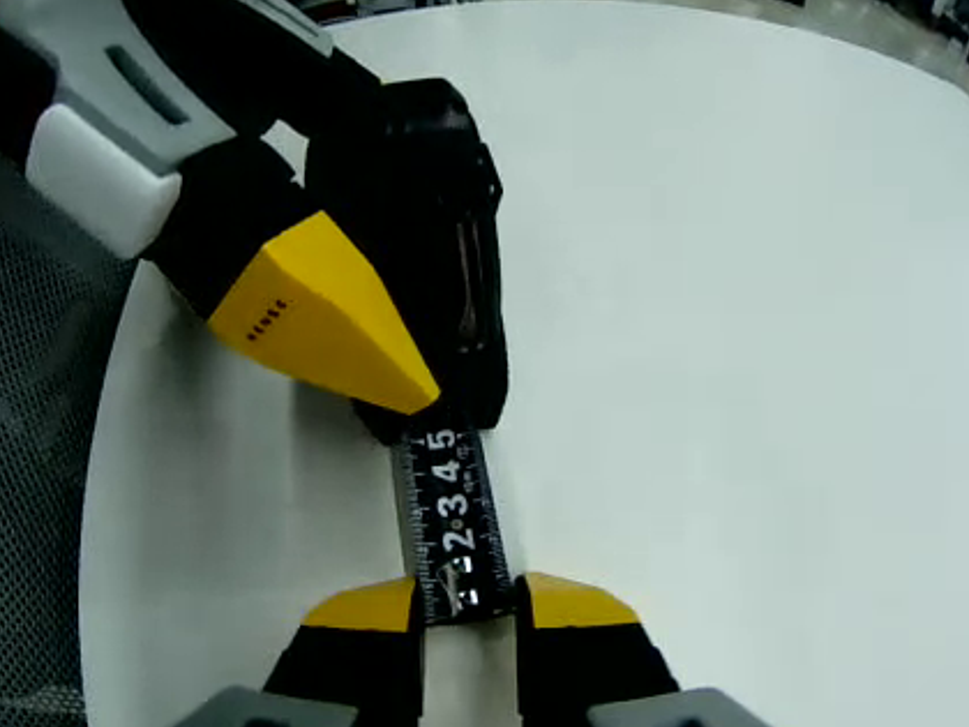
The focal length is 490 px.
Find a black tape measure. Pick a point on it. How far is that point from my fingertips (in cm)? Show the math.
Where the fingertips would meet: at (486, 573), depth ≈ 12.5 cm
Black tape measure: at (444, 488), depth ≈ 13.1 cm
Forward = object depth − fingertip depth = 13.1 − 12.5 = 0.6 cm
Right of the fingertips ≈ -1.2 cm
Down from the fingertips ≈ -2.4 cm
Total distance = √(forward² + right² + down²) = √(0.6² + (-1.2)² + (-2.4)²) = 2.7 cm
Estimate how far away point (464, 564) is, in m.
0.117
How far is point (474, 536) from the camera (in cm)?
12.2
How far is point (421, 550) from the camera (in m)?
0.120
